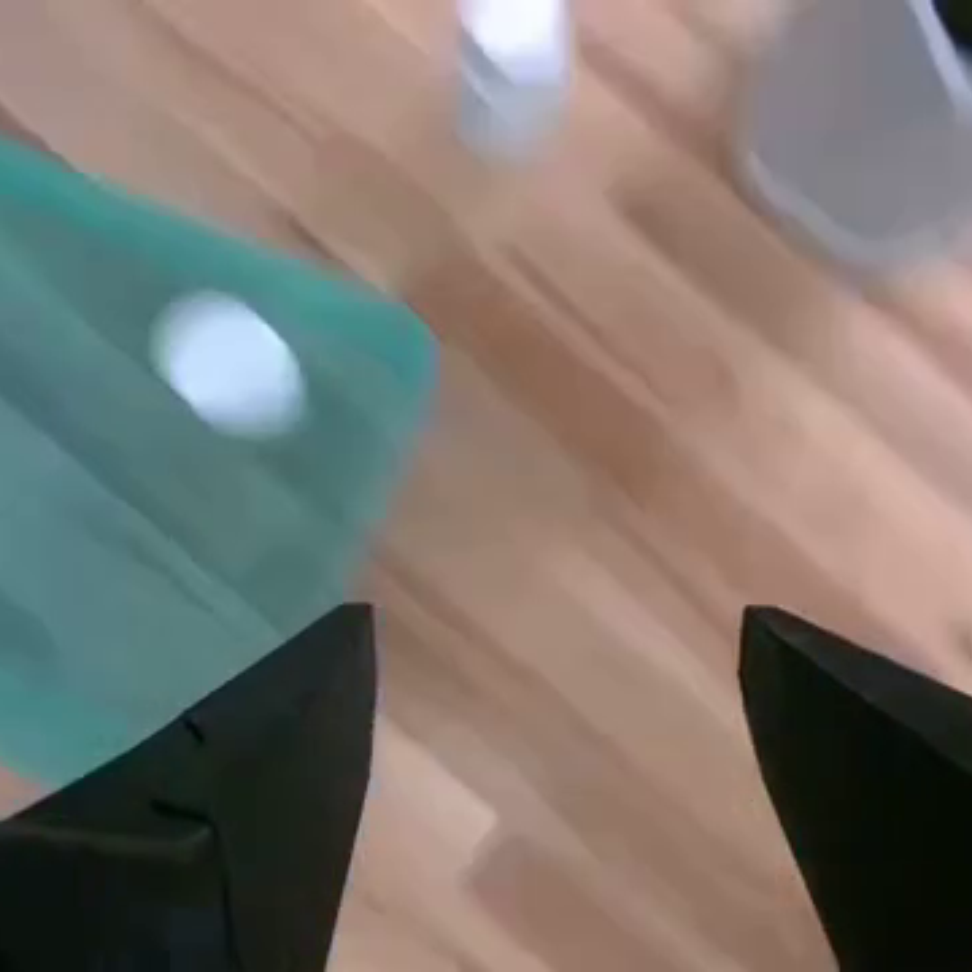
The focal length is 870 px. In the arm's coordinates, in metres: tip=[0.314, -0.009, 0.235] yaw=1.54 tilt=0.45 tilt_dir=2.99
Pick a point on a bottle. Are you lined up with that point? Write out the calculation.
Bottle: pixel (511, 74)
Going straight down, the gripper lands at: (482, 586)
Gap right in the picture: about 0.007 m
Gap up in the picture: about 0.181 m
Picture right, in the arm's axes = (cos(yaw), sin(yaw)) = (cos(1.54), sin(1.54)) = (0.031, 1.000)
Picture up, in the arm's axes = (-sin(yaw), cos(yaw)) = (-1.000, 0.031)
Move = gap right * picture right + gap up * picture up = 0.007 * (0.031, 1.000) + 0.181 * (-1.000, 0.031) = (-0.181, 0.013) m
Goal = tip + move = (0.314, -0.009) + (-0.181, 0.013) = (0.133, 0.004) m
Distance to move = sqrt((-0.181)^2 + 0.013^2) = 0.181 m
Lined up (within 0.02 m)? 0.181 >= 0.02, so no
